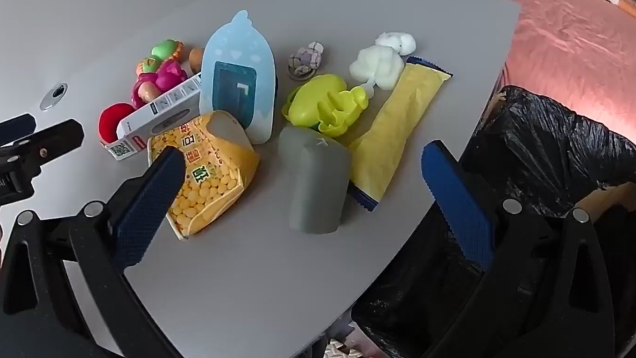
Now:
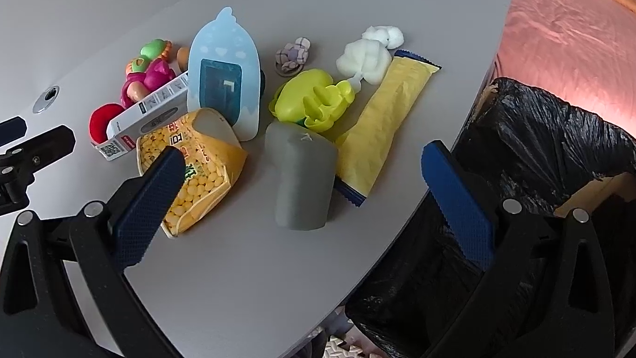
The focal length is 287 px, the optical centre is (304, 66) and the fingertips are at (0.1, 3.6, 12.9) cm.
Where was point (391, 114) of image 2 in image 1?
[404, 121]
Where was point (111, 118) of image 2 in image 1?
[121, 118]
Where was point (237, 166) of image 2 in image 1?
[250, 169]
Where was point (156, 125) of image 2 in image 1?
[168, 125]
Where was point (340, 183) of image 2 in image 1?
[353, 188]
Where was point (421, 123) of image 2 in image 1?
[432, 129]
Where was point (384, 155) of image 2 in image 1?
[396, 161]
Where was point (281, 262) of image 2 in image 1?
[292, 265]
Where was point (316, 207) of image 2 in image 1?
[329, 211]
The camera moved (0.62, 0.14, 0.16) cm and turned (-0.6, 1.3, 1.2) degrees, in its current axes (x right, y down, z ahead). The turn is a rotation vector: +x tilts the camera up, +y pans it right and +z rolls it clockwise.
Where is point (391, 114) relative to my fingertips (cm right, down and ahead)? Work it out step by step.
In image 1: (404, 121)
Lens distortion: small
Corrected for the turn = (404, 121) rotated by (0.6, -1.3, -1.2) degrees = (398, 115)
Disparity in x = 398 - 391 = 7 px, too small to triangulate
Depth by eye: about 19.7 cm
Right of the camera: about 6.3 cm
Down from the camera: about 3.5 cm
Offset = (right, down, depth) - fingertips = (6.3, 3.5, 19.7) - (0.1, 3.6, 12.9) = (6.2, -0.1, 6.8) cm
Would the fingertips close on that exact spot? no
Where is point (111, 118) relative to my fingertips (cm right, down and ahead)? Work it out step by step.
In image 1: (121, 118)
Lens distortion: too large to triangulate
Depth by eye: about 24.0 cm
Right of the camera: about -19.6 cm
Down from the camera: about 5.3 cm
Offset = (right, down, depth) - fingertips = (-19.6, 5.3, 24.0) - (0.1, 3.6, 12.9) = (-19.7, 1.7, 11.1) cm
Would the fingertips close on that exact spot? no
